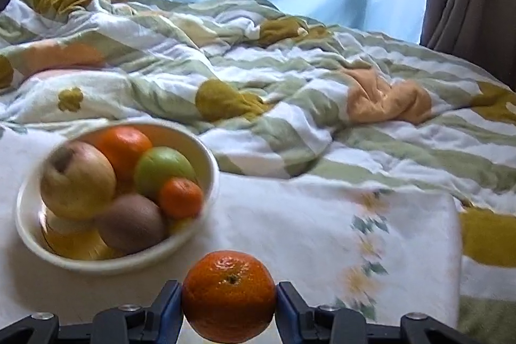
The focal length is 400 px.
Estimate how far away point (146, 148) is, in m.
0.379
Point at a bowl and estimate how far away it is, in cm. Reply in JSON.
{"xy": [166, 134], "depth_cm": 41.0}
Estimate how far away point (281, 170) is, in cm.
64.2
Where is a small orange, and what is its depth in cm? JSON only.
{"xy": [227, 290], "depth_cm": 12.4}
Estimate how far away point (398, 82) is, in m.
0.827
